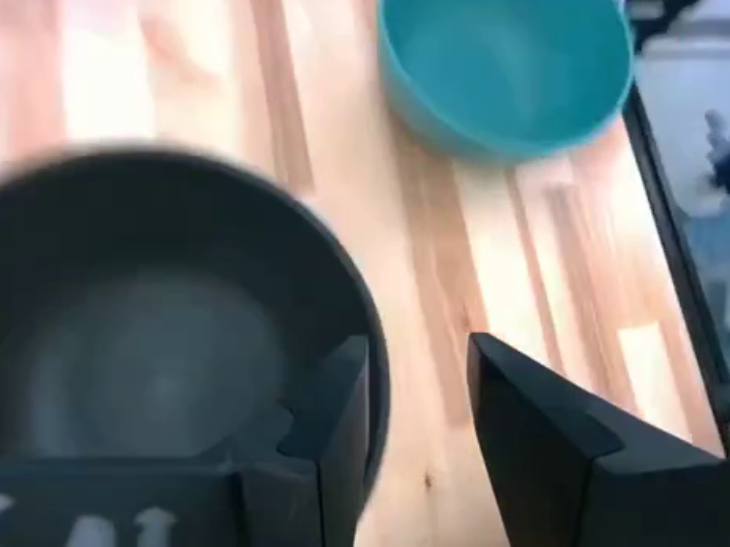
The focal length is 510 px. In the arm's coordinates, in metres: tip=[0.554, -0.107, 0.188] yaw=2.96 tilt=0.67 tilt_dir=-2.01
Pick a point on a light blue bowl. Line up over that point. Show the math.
Light blue bowl: pixel (506, 55)
Going straight down, the gripper lands at: (323, 398)
Gap right in the picture ≈ 0.112 m
Gap up in the picture ≈ 0.218 m
Picture right, in the arm's axes = (cos(yaw), sin(yaw)) = (cos(2.96), sin(2.96)) = (-0.984, 0.181)
Picture up, in the arm's axes = (-sin(yaw), cos(yaw)) = (-0.181, -0.984)
Move = gap right * picture right + gap up * picture up = 0.112 * (-0.984, 0.181) + 0.218 * (-0.181, -0.984) = (-0.150, -0.194) m
Goal = tip + move = (0.554, -0.107) + (-0.150, -0.194) = (0.404, -0.301) m
Length of the move = sqrt((-0.150)^2 + (-0.194)^2) = 0.245 m
Already lined up (within 0.02 m)? 0.245 >= 0.02, so no
